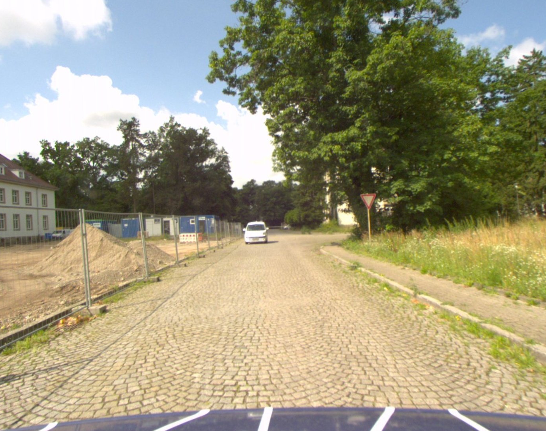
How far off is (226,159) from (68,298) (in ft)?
231

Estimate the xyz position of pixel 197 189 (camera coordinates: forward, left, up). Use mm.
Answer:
(70910, 14825, 5130)

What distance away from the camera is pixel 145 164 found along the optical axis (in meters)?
70.2

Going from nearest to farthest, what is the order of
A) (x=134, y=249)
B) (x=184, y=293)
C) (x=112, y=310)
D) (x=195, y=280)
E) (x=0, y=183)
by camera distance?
(x=112, y=310), (x=184, y=293), (x=195, y=280), (x=134, y=249), (x=0, y=183)

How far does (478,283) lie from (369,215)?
12.8m

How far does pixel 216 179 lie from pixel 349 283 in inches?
2642

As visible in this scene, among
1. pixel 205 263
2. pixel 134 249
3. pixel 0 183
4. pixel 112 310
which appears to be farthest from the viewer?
pixel 0 183

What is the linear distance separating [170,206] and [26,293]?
5820 cm

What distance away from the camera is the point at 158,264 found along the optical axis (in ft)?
52.6

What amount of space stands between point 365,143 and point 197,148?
5473cm

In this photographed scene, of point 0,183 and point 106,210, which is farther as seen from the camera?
point 106,210

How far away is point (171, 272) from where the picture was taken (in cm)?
1288

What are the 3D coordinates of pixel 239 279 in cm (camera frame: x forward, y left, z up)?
(1068, 100, -191)

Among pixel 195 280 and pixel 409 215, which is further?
pixel 409 215

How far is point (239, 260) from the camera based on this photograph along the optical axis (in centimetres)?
1623

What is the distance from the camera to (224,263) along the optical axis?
1544 centimetres

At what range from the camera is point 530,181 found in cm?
4942

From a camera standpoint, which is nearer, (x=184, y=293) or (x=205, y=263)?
(x=184, y=293)

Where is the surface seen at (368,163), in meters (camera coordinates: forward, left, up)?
(17.87, -4.71, 2.56)

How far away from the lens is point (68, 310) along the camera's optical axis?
7763 millimetres

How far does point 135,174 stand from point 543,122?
64.8 m

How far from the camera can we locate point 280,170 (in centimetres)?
2025

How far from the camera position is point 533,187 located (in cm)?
4838
